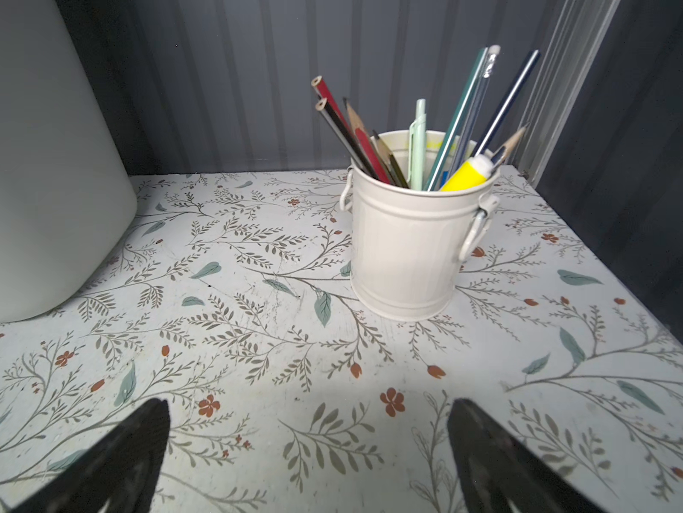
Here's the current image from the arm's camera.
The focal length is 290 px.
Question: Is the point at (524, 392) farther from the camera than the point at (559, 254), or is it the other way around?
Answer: the point at (559, 254)

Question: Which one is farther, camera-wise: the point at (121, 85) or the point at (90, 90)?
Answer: the point at (121, 85)

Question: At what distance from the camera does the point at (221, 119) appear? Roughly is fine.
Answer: around 0.42 m

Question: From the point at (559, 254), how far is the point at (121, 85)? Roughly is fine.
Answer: around 0.59 m

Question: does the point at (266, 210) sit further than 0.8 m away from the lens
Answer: no

